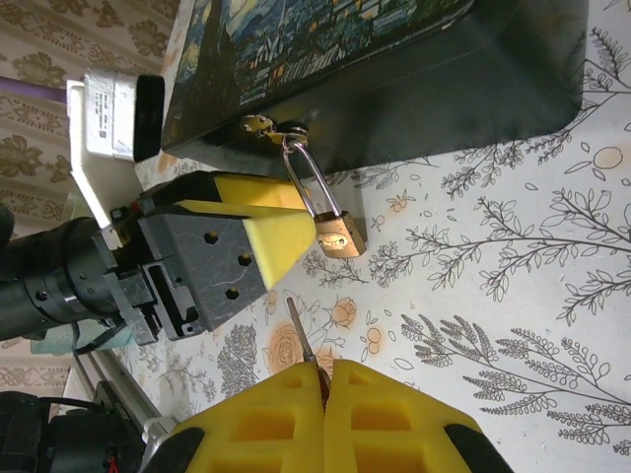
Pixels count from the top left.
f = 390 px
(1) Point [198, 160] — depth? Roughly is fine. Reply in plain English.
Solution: Its depth is about 27 cm.
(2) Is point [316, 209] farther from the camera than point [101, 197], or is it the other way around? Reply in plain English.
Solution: Point [316, 209] is the more distant one.
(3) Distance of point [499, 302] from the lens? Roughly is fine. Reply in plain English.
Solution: Maybe 16 cm.
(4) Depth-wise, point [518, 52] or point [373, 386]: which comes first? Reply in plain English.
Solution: Going with point [373, 386].
